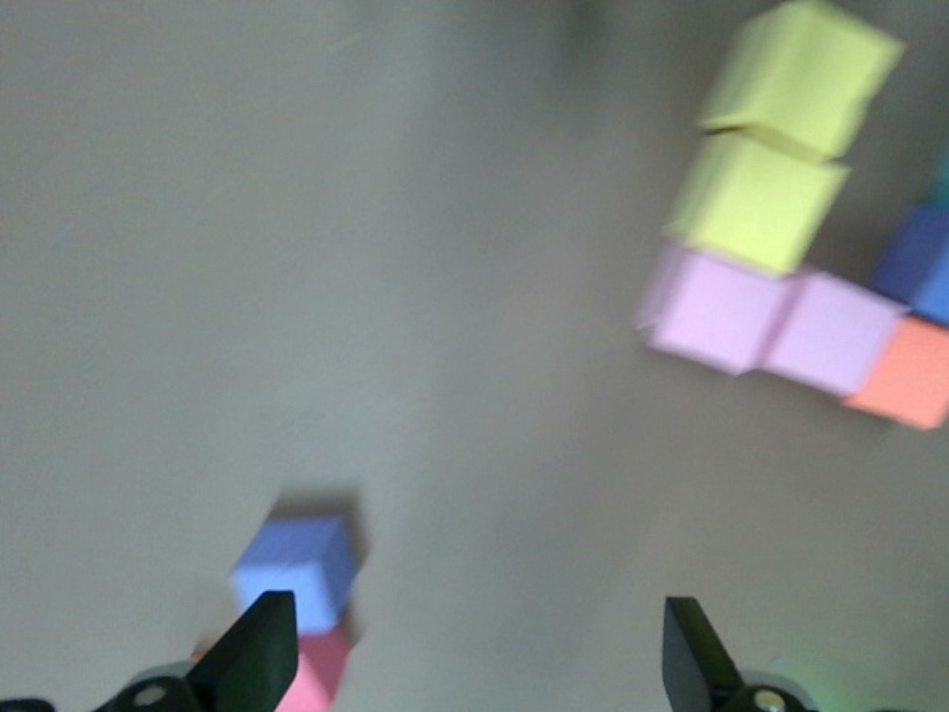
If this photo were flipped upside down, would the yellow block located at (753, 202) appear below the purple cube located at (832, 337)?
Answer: yes
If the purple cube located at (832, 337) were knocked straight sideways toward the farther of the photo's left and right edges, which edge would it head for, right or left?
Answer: left
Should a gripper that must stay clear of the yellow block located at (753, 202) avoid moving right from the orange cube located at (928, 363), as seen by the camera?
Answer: no
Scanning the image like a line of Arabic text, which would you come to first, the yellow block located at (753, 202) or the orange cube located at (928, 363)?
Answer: the orange cube
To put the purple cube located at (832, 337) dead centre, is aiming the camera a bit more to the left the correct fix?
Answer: no
